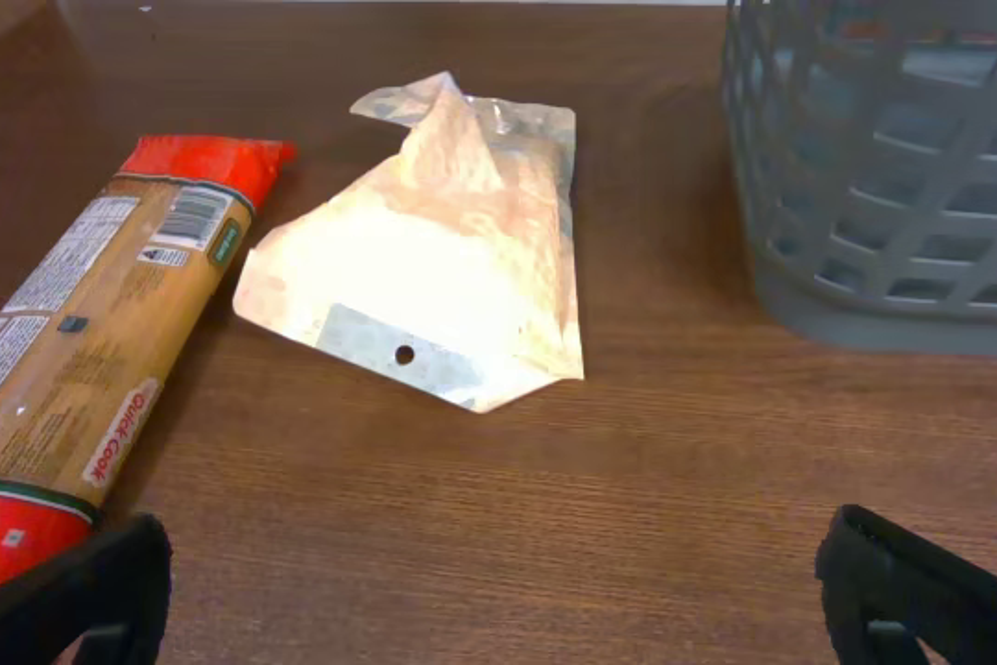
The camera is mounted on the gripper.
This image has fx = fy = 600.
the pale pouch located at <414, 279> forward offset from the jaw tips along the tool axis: 16.0 cm
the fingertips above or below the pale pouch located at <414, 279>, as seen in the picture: below
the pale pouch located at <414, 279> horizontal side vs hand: left
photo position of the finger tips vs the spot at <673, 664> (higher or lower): higher
